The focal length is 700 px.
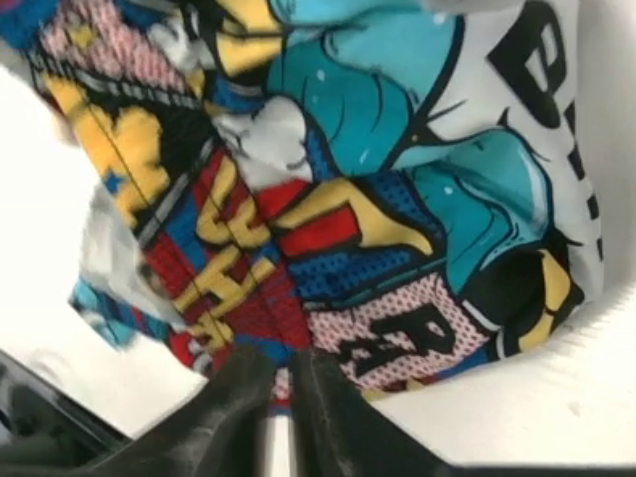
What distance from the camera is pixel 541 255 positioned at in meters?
0.210

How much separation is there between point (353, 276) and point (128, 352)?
0.251m

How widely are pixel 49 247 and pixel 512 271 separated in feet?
1.273

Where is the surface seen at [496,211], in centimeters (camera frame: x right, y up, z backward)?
(5.2, 0.8, -20.7)

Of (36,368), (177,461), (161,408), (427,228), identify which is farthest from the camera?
(36,368)

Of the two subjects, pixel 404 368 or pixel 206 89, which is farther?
pixel 404 368

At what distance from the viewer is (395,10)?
178 millimetres

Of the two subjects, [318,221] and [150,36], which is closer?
[150,36]

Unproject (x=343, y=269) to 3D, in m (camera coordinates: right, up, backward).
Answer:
(0.008, -0.010, -0.226)

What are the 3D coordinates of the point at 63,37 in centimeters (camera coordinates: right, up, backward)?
(-7.1, 5.6, -19.5)

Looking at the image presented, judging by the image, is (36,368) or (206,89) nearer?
(206,89)

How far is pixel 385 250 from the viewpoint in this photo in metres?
0.220

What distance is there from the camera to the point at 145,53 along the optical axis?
196mm

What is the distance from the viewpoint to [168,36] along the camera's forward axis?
194mm

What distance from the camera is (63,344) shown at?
49.6cm

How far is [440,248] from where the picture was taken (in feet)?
0.710

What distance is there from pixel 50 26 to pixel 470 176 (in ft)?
0.413

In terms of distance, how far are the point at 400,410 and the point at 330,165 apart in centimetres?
12.4

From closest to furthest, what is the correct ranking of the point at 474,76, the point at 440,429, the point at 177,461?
the point at 177,461
the point at 474,76
the point at 440,429

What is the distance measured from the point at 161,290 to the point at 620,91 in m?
0.157

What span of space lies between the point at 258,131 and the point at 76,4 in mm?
61

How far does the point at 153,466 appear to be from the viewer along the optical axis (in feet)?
0.259

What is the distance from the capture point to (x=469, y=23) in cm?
18.5
